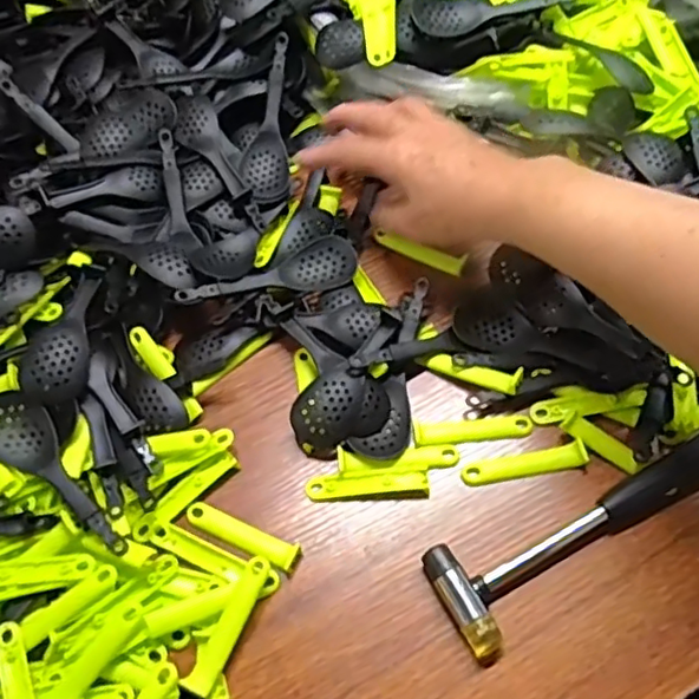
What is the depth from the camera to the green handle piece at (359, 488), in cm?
43.3
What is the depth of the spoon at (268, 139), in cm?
54.4
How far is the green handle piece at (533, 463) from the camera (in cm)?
43.3
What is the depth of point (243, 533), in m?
0.416
